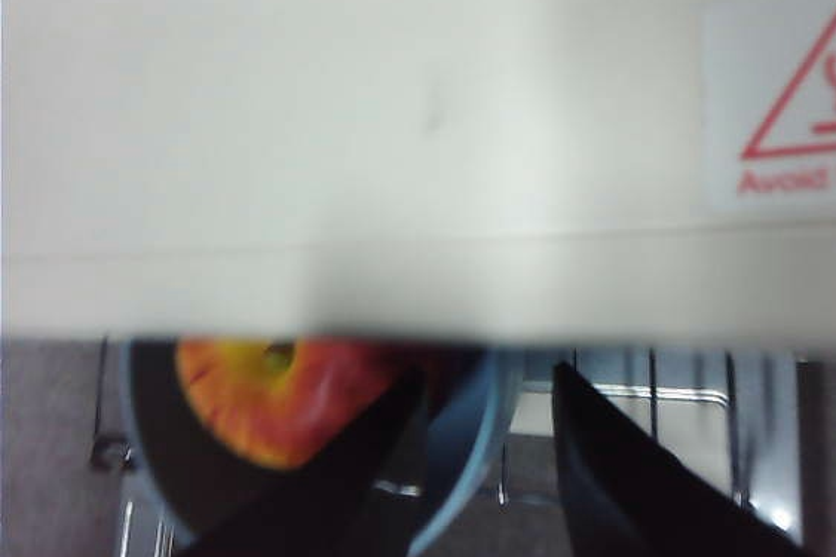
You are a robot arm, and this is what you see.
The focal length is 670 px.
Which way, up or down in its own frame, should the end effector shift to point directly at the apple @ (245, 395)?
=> down
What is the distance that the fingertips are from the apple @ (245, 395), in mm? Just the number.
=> 67
